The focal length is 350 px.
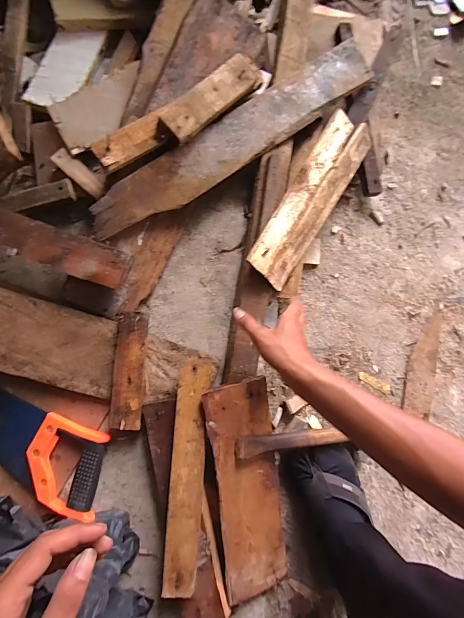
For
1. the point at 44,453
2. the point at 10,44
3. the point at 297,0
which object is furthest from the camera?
the point at 297,0

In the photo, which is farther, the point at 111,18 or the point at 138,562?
the point at 111,18

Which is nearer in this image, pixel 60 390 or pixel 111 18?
pixel 60 390

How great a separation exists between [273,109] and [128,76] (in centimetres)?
24.9

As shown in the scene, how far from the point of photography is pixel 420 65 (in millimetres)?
725

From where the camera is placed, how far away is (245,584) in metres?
0.50

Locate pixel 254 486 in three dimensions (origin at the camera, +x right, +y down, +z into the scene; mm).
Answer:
(34, 264, 515)

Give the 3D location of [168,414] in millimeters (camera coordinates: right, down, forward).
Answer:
(-93, 155, 506)

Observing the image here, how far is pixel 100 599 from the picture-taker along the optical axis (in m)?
0.38

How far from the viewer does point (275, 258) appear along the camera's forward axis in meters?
0.54

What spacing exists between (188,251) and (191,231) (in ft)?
0.11

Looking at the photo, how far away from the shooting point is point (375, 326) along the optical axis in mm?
637

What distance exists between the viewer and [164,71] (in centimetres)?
56.1

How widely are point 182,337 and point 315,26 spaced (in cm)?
64.4

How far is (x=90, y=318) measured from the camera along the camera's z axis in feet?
1.73

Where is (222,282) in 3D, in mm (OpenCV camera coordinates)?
(-16, -46, 590)

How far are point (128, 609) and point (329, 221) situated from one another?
2.243ft

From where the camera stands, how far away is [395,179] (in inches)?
26.93

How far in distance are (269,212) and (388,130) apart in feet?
1.15

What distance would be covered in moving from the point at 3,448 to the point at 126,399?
20.3 cm

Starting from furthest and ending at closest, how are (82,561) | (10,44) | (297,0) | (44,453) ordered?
(297,0) → (10,44) → (44,453) → (82,561)

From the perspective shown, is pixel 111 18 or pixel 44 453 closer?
pixel 44 453

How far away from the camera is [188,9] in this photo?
22.60 inches
